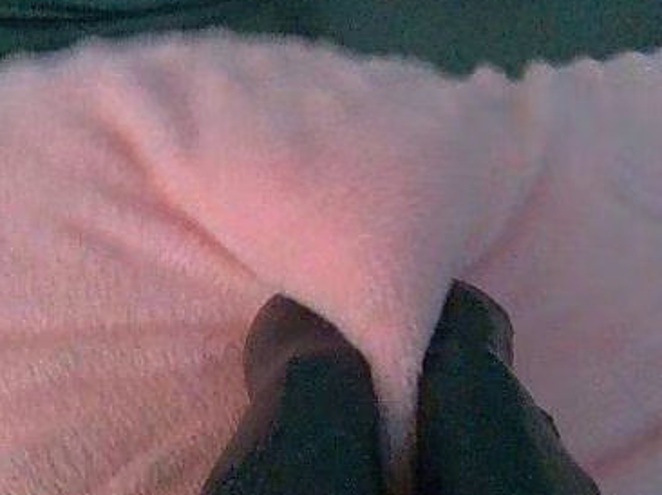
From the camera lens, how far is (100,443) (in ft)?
0.320

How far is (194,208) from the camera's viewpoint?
0.115 metres

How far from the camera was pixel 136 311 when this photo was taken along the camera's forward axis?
111 millimetres

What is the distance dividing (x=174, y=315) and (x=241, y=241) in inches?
0.62

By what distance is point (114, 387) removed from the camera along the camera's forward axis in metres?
0.104

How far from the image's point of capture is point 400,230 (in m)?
0.088

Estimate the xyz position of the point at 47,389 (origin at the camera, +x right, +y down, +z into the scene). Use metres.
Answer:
(-0.041, 0.021, 0.106)

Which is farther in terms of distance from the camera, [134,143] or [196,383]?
[134,143]

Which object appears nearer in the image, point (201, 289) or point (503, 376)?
point (503, 376)

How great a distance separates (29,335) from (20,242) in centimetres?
1.8

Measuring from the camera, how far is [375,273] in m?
0.081

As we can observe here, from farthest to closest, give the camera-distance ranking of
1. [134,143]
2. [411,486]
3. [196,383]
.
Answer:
[134,143]
[196,383]
[411,486]

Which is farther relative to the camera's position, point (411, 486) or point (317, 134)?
point (317, 134)

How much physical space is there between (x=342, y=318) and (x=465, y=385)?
0.053 feet

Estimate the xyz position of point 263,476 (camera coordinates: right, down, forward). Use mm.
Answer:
(-6, 20, 61)

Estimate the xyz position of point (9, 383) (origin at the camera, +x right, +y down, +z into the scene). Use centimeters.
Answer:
(-4.8, 2.0, 10.8)

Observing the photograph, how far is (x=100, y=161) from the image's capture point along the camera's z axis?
5.02 inches

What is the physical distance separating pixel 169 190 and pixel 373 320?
0.184 feet

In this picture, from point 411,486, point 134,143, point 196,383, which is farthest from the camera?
point 134,143

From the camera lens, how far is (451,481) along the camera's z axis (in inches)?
2.37

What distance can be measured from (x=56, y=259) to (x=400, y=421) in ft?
0.237

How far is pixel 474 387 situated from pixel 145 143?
0.080 metres

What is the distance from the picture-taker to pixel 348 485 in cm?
6.0
